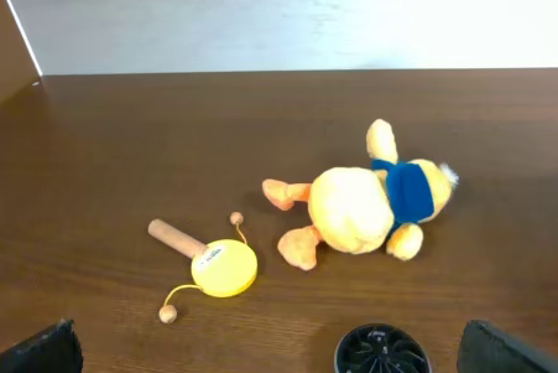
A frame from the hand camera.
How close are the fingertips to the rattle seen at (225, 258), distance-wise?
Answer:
Distance from the claw tips to the rattle seen at (225, 258) is estimated at 21.6 centimeters.
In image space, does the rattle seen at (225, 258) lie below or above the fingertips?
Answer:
In the shot, the rattle seen at (225, 258) is above the fingertips.
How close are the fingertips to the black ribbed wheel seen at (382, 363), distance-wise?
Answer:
Distance from the claw tips to the black ribbed wheel seen at (382, 363) is estimated at 14.7 centimeters.
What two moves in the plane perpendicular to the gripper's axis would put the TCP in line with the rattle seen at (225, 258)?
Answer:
The in-plane displacement from the gripper axis to the rattle seen at (225, 258) amounts to 3.6 centimeters to the left and 10.2 centimeters down.
